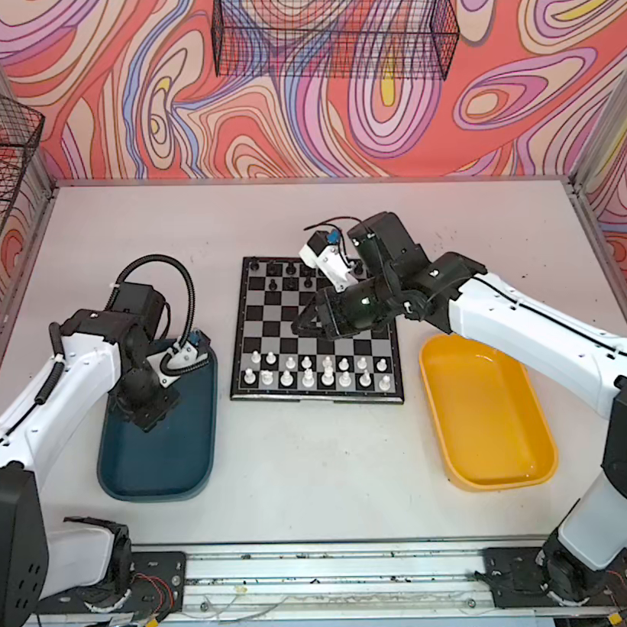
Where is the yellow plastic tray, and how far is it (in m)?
(492, 428), 0.897 m
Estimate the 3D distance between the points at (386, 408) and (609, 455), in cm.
45.0
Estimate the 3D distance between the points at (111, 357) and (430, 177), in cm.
90.7
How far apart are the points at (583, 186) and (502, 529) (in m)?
0.811
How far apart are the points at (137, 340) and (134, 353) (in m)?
0.015
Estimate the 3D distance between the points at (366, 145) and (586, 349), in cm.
78.5
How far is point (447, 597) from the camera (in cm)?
74.0
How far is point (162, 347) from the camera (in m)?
0.761
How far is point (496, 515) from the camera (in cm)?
82.0
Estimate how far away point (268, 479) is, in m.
0.843
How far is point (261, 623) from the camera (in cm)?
72.1
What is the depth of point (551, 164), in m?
1.269
